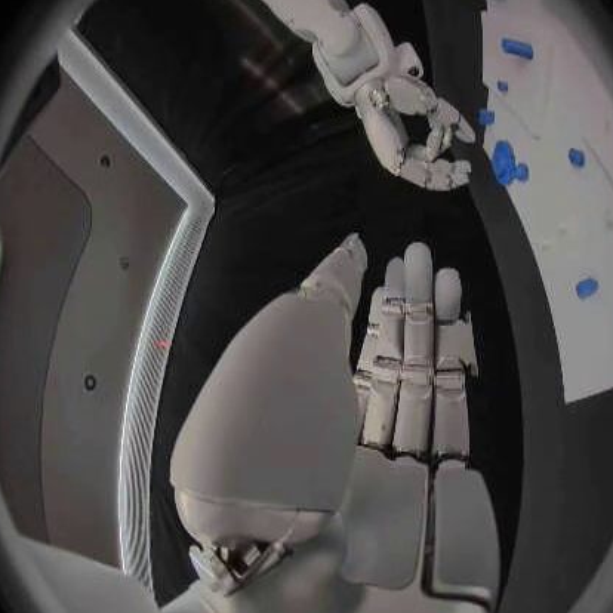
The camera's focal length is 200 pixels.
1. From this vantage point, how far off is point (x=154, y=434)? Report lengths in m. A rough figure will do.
0.92 metres
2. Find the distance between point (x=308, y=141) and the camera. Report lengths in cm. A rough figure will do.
126 centimetres
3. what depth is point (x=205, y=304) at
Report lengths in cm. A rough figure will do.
112 centimetres
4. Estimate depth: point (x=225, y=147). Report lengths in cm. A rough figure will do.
130 centimetres
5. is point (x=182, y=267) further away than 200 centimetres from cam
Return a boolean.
false
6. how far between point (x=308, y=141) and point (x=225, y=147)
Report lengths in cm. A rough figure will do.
63 centimetres
